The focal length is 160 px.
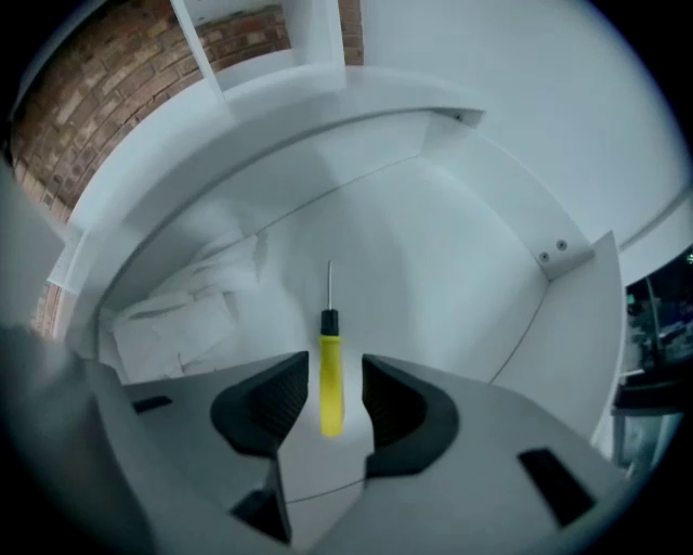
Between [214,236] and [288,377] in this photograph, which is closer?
[288,377]

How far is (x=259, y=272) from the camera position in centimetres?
15.5

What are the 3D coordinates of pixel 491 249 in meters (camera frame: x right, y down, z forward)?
(0.182, -0.033, 0.156)

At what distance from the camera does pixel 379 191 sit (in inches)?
7.13

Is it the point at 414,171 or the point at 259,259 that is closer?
the point at 259,259

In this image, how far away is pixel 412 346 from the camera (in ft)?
0.440

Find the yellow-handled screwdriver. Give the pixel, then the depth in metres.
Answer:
(328,348), 0.132 metres

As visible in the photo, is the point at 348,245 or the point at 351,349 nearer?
the point at 351,349

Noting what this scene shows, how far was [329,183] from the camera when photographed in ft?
0.563

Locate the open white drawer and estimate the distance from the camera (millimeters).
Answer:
(456,260), 154 millimeters

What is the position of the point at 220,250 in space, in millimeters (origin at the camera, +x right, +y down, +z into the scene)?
(-126, -28, 148)

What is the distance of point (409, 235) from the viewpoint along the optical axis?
0.164 m

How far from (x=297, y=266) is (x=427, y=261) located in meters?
0.131

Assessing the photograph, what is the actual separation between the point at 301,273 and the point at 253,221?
76mm

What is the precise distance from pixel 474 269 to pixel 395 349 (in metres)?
0.124

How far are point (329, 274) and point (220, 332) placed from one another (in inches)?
4.94

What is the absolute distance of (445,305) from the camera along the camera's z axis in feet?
0.467

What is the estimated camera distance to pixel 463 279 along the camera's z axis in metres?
0.148

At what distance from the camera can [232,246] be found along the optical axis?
0.151 metres
